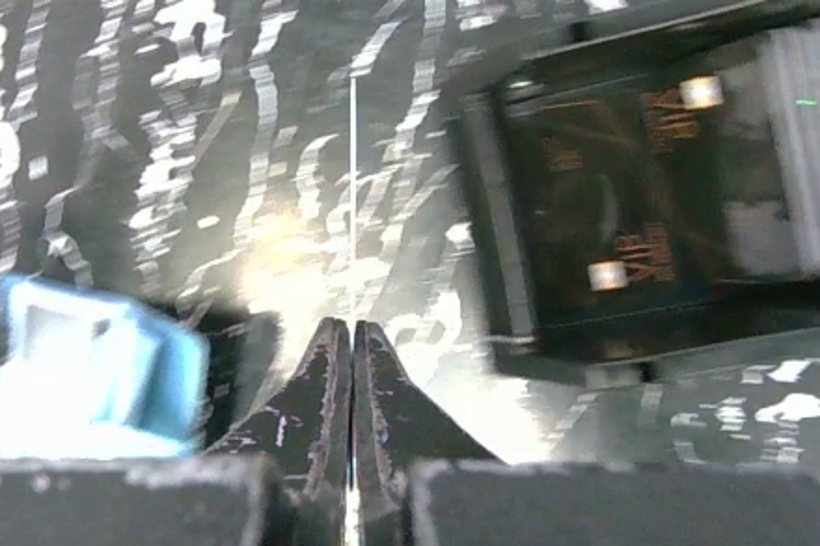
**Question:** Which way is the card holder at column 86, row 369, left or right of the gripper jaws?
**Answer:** Left, as far as I can tell.

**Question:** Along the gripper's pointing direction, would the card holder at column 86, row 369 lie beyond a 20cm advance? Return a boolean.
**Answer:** False

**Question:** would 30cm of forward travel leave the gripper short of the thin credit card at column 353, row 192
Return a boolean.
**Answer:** False

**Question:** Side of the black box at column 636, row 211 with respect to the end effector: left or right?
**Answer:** The answer is right.

